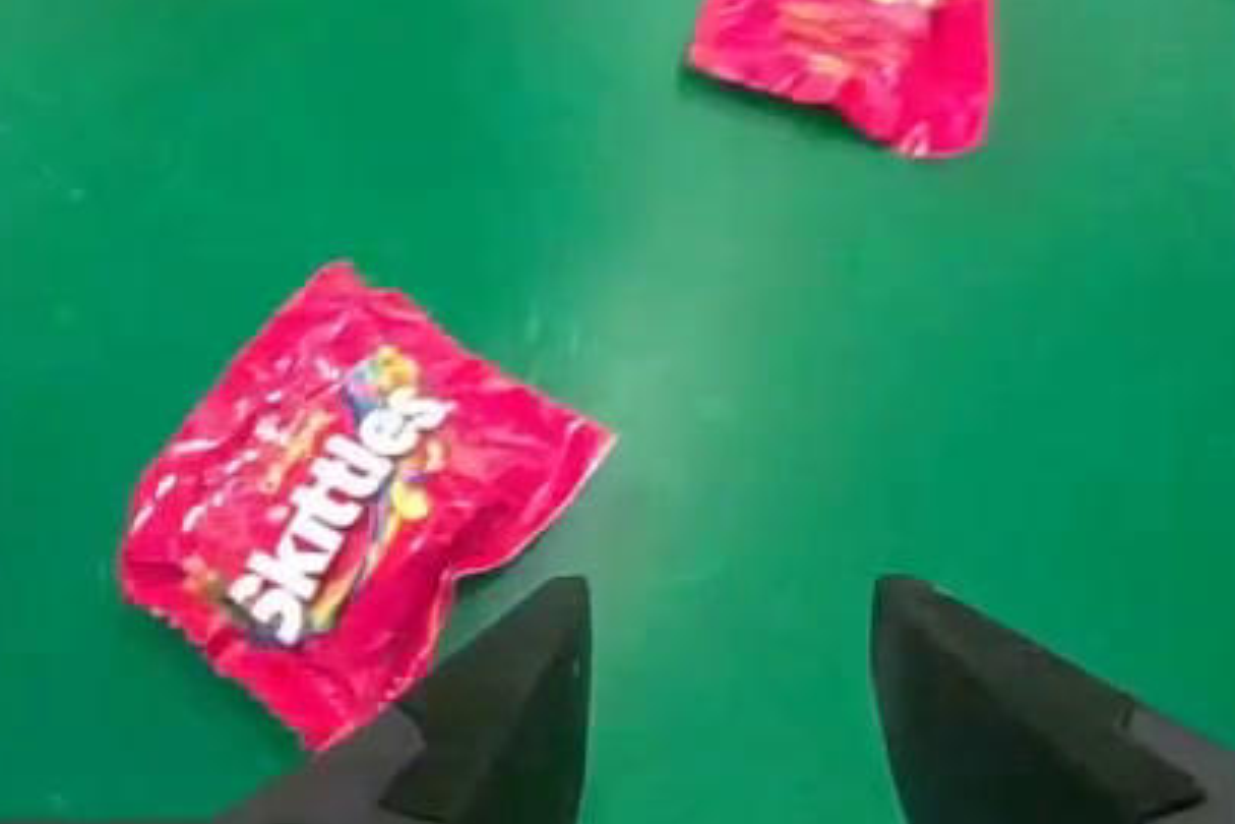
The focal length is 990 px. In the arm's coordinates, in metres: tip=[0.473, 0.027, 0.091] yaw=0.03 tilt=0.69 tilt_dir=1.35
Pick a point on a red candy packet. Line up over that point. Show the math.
Red candy packet: pixel (364, 471)
Going straight down, the gripper lands at: (611, 692)
Error right in the image ≈ -0.051 m
Error up in the image ≈ 0.041 m
Image right, in the arm's axes = (cos(yaw), sin(yaw)) = (cos(0.03), sin(0.03)) = (1.000, 0.030)
Image up, in the arm's axes = (-sin(yaw), cos(yaw)) = (-0.030, 1.000)
Move = error right · image right + error up · image up = -0.051 · (1.000, 0.030) + 0.041 · (-0.030, 1.000) = (-0.052, 0.039) m
New position = tip + move = (0.473, 0.027) + (-0.052, 0.039) = (0.421, 0.066) m
Distance to move = √((-0.052)² + 0.039²) = 0.065 m
Already lined up (within 0.02 m)? 0.065 ≥ 0.02, so no
